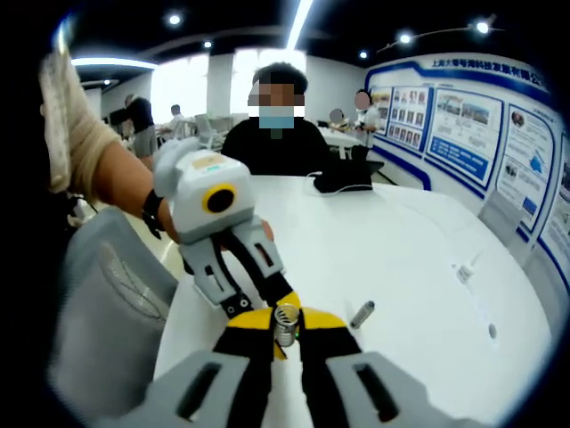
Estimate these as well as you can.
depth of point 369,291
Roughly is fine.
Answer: 27cm.
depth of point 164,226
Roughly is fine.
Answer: 19cm.
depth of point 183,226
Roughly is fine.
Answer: 13cm.
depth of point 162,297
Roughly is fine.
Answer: 23cm.
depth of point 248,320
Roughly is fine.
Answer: 8cm.
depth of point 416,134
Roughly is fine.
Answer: 215cm.
